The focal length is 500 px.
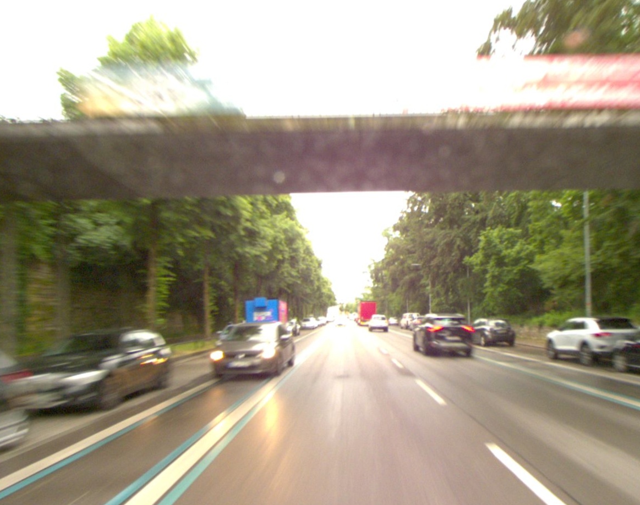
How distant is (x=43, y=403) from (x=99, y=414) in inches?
34.4

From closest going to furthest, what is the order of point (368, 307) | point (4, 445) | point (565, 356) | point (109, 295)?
1. point (4, 445)
2. point (565, 356)
3. point (109, 295)
4. point (368, 307)

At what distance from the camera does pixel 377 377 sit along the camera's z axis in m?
12.9

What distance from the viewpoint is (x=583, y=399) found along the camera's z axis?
30.6 ft

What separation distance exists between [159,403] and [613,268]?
1971 cm

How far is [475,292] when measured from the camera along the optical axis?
42.2m

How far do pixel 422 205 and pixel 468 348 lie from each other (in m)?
30.4

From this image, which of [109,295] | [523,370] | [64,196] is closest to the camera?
[64,196]

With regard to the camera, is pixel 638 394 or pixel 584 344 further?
pixel 584 344

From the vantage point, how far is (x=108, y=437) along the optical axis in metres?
7.22

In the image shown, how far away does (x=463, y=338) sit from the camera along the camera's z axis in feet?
54.9

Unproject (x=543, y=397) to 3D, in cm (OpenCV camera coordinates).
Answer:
(459, 293, 955)

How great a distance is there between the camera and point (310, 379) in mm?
12932

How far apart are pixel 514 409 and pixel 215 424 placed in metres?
5.01

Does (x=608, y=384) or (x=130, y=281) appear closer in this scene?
(x=608, y=384)

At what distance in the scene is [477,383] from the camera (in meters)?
11.5

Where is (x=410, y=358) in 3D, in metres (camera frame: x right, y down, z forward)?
(3.55, 4.06, 18.56)

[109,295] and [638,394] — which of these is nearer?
[638,394]

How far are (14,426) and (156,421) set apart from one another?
2266 millimetres

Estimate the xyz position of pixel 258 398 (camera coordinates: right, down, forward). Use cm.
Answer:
(-121, 303, 1014)

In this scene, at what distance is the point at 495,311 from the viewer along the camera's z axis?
38.9 meters

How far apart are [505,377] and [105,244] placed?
1903cm

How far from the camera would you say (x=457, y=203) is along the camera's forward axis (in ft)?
134
